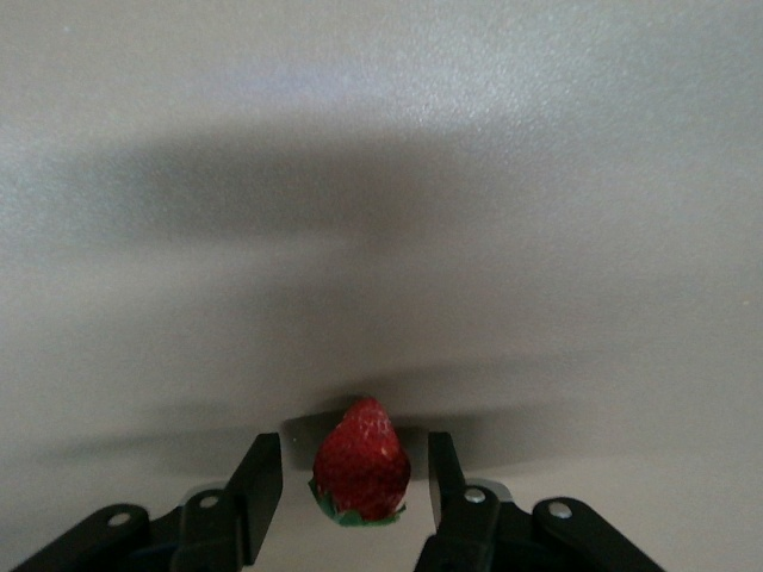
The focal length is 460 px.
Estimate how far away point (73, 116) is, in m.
0.129
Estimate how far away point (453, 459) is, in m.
0.137
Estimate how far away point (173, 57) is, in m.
0.124
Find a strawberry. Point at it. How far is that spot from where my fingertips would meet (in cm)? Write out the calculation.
Where the fingertips would meet: at (354, 455), depth ≈ 16.4 cm
Strawberry: at (361, 467), depth ≈ 13.9 cm
Ahead = object depth - fingertip depth = 13.9 - 16.4 = -2.5 cm
Right of the fingertips ≈ 0.4 cm
Down from the fingertips ≈ -0.5 cm
Distance = √(ahead² + right² + down²) = √((-2.5)² + 0.4² + (-0.5)²) = 2.6 cm
